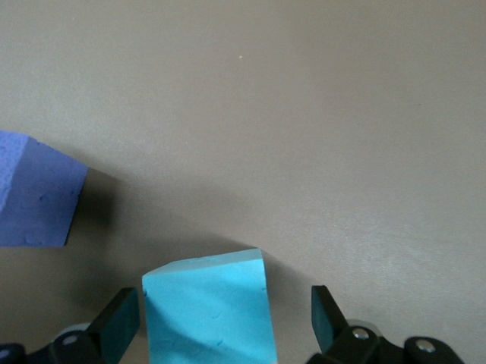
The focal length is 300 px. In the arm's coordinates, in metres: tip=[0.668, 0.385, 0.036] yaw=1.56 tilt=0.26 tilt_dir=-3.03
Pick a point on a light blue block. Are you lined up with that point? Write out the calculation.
Light blue block: at (209, 307)
Spot straight below the gripper: (225, 290)
Gap right in the picture ≈ -0.006 m
Gap up in the picture ≈ -0.004 m
Picture right, in the arm's axes = (cos(yaw), sin(yaw)) = (cos(1.56), sin(1.56)) = (0.011, 1.000)
Picture up, in the arm's axes = (-sin(yaw), cos(yaw)) = (-1.000, 0.011)
Move = gap right × picture right + gap up × picture up = -0.006 × (0.011, 1.000) + (-0.004) × (-1.000, 0.011) = (0.004, -0.006) m
New position = tip + move = (0.668, 0.385) + (0.004, -0.006) = (0.672, 0.379) m
Distance to move = √(0.004² + (-0.006)²) = 0.007 m
Lined up (within 0.02 m)? 0.007 < 0.02, so yes
